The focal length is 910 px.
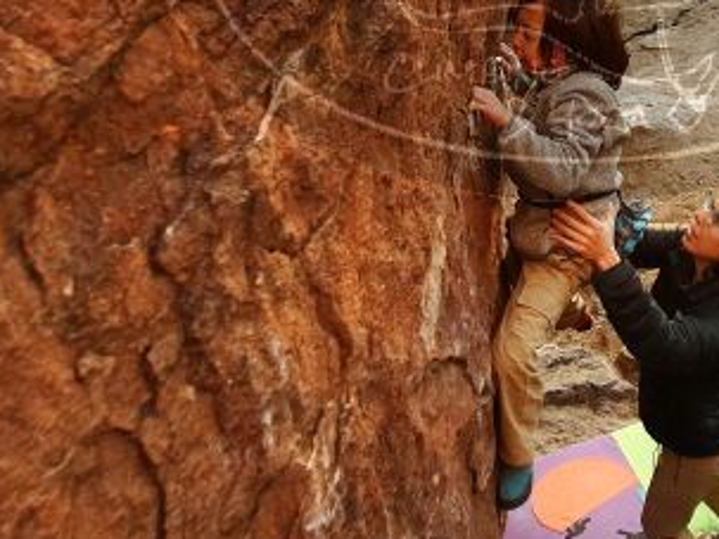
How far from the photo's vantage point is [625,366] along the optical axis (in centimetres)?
461

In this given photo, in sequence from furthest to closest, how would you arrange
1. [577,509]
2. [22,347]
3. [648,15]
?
[648,15] → [577,509] → [22,347]

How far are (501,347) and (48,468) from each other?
1.17 m

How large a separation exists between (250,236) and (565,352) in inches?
129

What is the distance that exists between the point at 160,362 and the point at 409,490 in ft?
2.09

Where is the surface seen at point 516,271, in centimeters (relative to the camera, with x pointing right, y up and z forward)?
(41, -1, 235)

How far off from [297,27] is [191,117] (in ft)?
0.77

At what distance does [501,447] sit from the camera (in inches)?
85.4

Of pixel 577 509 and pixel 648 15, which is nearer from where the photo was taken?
pixel 577 509

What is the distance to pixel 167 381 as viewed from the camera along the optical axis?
127 centimetres

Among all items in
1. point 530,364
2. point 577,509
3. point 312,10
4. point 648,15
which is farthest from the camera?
point 648,15

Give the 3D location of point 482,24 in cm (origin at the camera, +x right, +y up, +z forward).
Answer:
(28, 54, 198)

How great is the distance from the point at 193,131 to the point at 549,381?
3197mm

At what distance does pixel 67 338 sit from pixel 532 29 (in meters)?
1.37

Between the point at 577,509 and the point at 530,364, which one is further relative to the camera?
the point at 577,509

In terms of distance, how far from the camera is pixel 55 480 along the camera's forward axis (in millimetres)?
1168

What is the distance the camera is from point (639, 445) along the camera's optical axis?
3517 millimetres

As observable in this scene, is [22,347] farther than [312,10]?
No

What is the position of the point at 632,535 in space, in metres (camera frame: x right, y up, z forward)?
(0.96, -0.93, 3.14)

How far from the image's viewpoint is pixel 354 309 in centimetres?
155

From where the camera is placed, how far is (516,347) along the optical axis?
2.10m

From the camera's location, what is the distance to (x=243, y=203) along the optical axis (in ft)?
4.37

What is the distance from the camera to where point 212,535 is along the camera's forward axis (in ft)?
4.41
